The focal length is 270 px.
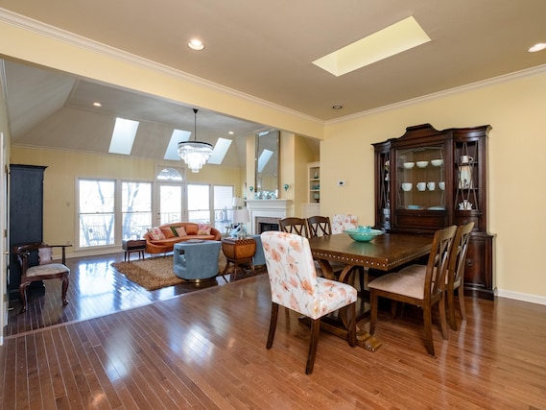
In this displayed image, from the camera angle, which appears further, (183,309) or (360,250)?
(183,309)

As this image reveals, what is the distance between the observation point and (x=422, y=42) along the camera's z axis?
9.11 ft

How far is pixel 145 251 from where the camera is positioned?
6.14 meters

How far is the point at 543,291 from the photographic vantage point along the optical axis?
130 inches

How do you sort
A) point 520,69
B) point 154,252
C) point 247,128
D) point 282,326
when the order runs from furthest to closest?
point 247,128 > point 154,252 > point 520,69 > point 282,326

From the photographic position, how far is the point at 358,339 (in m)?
2.39

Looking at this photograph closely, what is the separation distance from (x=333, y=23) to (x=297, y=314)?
9.65 feet

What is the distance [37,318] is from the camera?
2.95 m

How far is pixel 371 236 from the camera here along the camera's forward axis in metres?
2.91

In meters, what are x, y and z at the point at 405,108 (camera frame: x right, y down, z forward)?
(2.11, -1.53, 4.39)

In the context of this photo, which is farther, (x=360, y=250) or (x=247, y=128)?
(x=247, y=128)

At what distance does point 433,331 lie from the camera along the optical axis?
2.64m

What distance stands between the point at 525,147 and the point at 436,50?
175 centimetres

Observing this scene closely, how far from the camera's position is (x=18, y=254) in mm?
3389

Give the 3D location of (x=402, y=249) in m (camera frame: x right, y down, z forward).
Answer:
(1.19, 0.41, 2.54)

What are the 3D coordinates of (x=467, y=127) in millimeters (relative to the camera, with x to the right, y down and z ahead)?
(2661, -1062, 3777)

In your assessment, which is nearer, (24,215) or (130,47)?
(130,47)

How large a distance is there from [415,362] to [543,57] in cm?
355

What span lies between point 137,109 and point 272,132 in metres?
3.11

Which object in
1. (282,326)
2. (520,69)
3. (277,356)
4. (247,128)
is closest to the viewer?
(277,356)

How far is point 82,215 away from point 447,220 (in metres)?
7.94

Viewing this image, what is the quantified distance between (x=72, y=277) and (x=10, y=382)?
3.37 metres

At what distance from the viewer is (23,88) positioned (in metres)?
3.59
